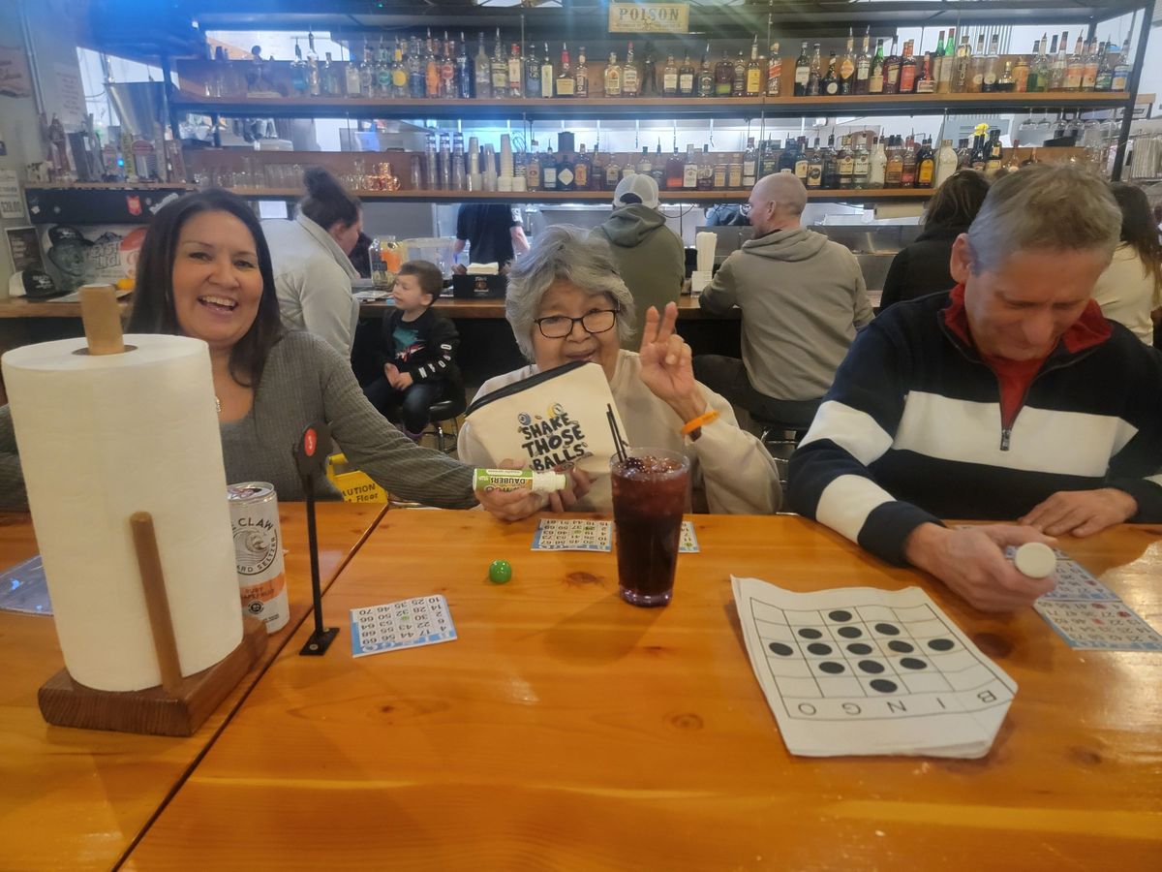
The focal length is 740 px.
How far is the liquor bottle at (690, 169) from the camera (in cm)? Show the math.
Opposite edges: (691, 143), (690, 189)
Actual size ≈ 29.5 cm
Apparent size = √((691 − 690)² + (189 − 143)²) = 46 px
Depth = focal length × actual size ÷ apparent size = 740 × 29.5 ÷ 46 = 474.6 cm
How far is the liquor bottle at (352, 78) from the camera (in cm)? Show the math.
Opposite edges: (352, 59), (353, 97)
Actual size ≈ 24.4 cm
Apparent size = √((353 − 352)² + (97 − 59)²) = 38 px
Depth = focal length × actual size ÷ apparent size = 740 × 24.4 ÷ 38 = 475.2 cm
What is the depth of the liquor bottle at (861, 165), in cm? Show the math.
Opposite edges: (862, 135), (859, 188)
Actual size ≈ 33.3 cm
Apparent size = √((862 − 859)² + (188 − 135)²) = 53 px
Depth = focal length × actual size ÷ apparent size = 740 × 33.3 ÷ 53 = 464.9 cm
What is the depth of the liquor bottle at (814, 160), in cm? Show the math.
Opposite edges: (817, 138), (812, 189)
Actual size ≈ 32.2 cm
Apparent size = √((817 − 812)² + (189 − 138)²) = 51 px
Depth = focal length × actual size ÷ apparent size = 740 × 32.2 ÷ 51 = 467.2 cm
